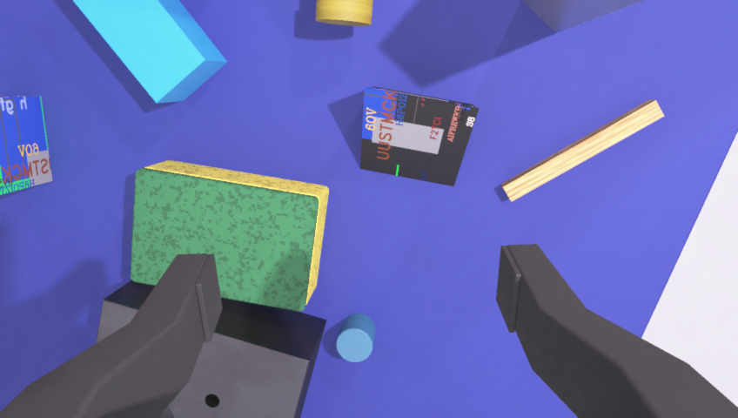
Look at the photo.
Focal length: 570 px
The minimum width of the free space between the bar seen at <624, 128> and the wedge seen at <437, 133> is 27mm.
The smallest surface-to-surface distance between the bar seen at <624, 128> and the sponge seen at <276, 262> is 106mm.
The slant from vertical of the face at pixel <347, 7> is 75 deg.
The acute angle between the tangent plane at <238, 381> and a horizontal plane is 0 deg.
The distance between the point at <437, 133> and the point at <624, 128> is 108mm.
